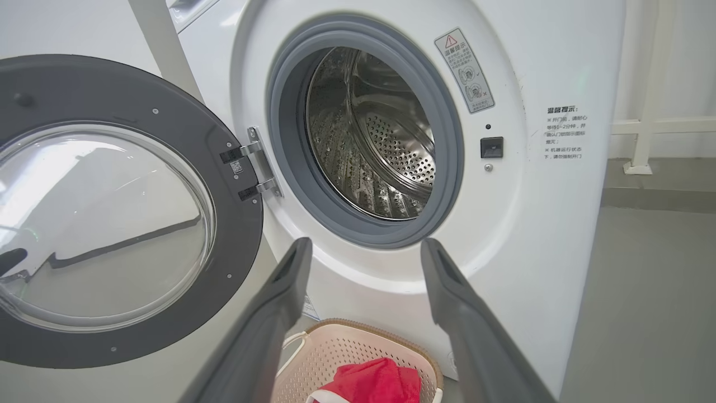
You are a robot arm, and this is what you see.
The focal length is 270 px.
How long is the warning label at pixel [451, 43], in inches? 3
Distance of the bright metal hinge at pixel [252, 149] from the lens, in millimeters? 502
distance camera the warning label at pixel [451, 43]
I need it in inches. 11
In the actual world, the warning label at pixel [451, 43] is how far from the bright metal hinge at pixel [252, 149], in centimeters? 38
